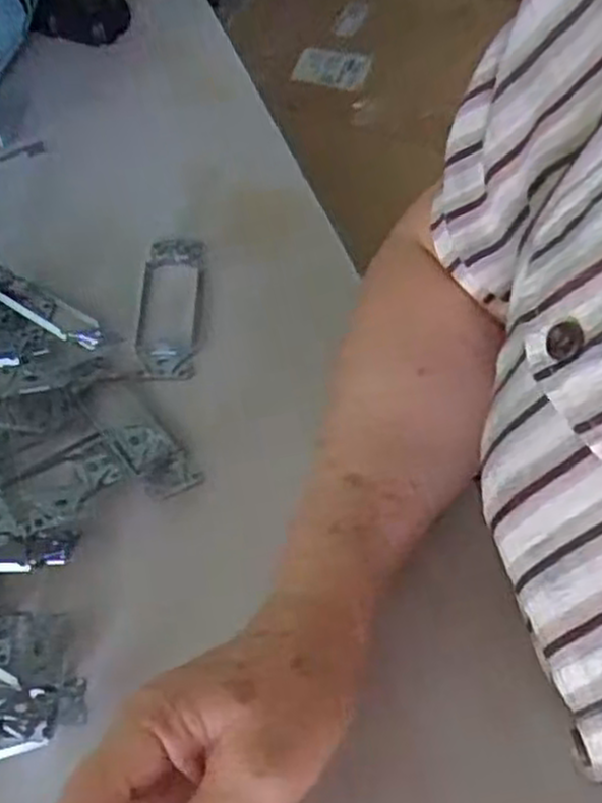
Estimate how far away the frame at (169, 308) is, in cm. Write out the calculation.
Edge pixels: (180, 238), (162, 380)
True span ≈ 8.9 cm
Span in the image = √((180 - 162)² + (380 - 238)²) = 143 px
Focal length ≈ 790 px
Depth = focal length · true span / span in the image = 790 · 8.9 / 143 = 49.2 cm
